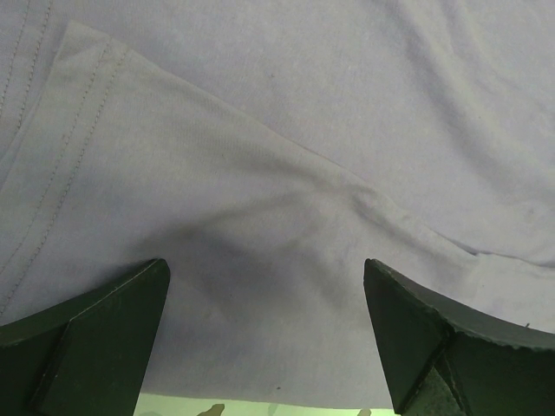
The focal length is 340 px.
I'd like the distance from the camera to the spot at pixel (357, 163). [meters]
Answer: 0.190
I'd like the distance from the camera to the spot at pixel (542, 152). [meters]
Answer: 0.255
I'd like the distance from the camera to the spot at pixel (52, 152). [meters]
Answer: 0.133
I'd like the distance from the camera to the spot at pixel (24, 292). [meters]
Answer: 0.132
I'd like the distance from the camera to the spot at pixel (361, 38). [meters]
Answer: 0.186
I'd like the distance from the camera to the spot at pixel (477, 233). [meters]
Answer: 0.232
